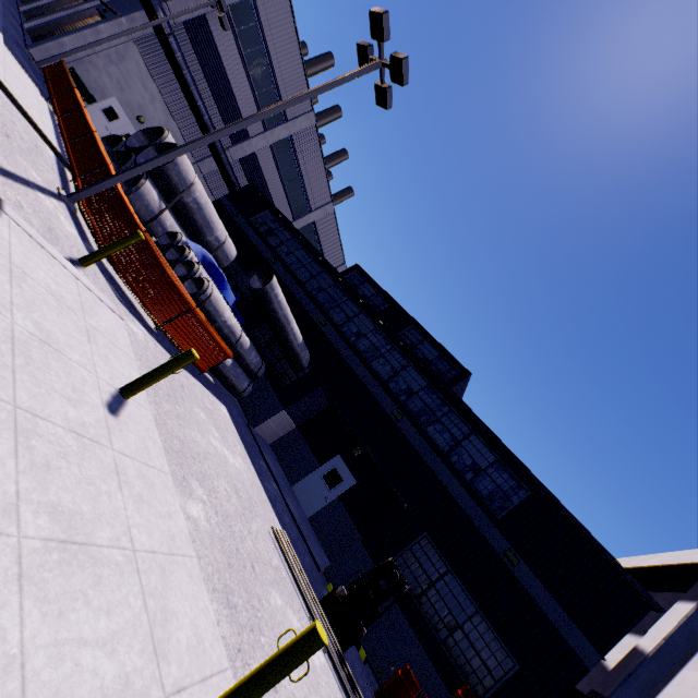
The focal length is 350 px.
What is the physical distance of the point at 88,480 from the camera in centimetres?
349

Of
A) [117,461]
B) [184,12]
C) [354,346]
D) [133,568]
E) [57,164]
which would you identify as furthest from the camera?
[184,12]

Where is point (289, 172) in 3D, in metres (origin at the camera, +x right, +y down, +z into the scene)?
(-5.13, -15.19, 30.09)

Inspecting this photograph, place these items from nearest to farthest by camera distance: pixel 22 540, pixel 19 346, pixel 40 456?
pixel 22 540 → pixel 40 456 → pixel 19 346

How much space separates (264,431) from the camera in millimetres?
15469

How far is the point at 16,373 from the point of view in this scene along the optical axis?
11.2 ft

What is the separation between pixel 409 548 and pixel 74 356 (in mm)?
11239

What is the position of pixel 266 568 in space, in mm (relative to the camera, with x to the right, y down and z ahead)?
(-1670, 4457, 7078)

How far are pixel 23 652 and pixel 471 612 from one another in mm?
11911

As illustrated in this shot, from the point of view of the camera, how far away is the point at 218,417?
35.1ft

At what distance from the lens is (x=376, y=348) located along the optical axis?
53.6ft

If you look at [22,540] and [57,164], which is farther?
[57,164]

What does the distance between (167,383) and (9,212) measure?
4.09 m

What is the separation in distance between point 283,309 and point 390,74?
823 centimetres

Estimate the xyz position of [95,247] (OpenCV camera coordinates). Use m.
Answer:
(-6.52, -2.62, 8.97)

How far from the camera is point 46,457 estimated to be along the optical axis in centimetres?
315

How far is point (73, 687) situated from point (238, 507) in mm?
5561

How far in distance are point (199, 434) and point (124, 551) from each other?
15.7 ft

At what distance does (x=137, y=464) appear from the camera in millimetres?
4523

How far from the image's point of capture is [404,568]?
37.5 feet

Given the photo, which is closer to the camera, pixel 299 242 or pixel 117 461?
pixel 117 461

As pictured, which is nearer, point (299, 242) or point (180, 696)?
point (180, 696)

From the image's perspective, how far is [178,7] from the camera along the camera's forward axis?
19.8 meters
